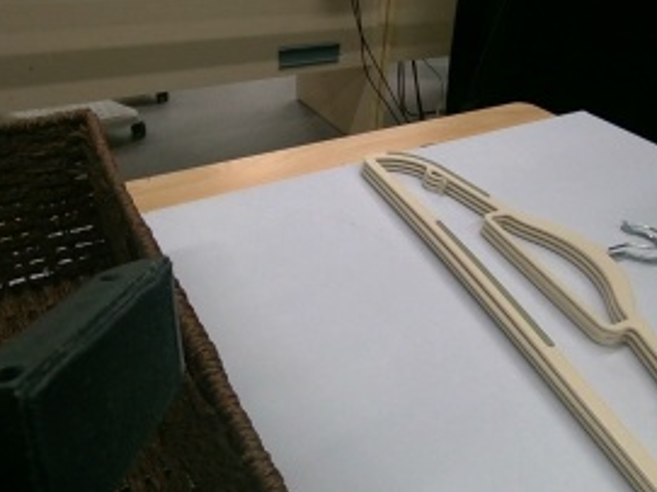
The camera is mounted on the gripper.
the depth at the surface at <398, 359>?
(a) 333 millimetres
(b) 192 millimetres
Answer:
a
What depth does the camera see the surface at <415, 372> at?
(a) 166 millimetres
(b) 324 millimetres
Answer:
b
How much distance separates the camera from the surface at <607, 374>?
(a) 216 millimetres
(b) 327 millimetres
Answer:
b
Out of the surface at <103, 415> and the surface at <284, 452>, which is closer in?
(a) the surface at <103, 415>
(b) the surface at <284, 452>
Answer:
a
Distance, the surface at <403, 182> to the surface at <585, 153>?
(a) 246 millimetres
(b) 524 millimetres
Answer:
a
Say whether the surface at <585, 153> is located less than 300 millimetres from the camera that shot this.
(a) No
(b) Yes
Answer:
a
